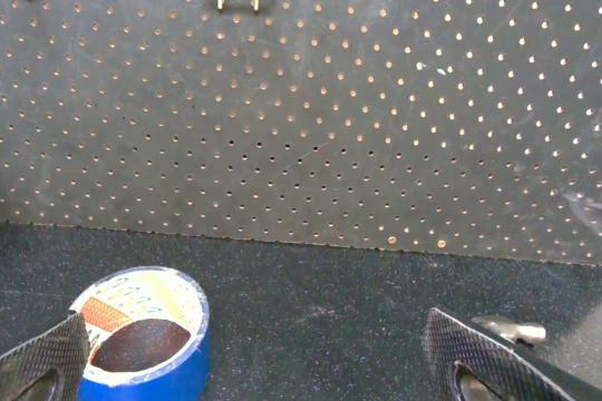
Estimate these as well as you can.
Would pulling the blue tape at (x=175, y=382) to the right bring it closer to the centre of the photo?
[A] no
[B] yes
[B]
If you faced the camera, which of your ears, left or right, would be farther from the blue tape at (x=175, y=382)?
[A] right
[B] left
[B]
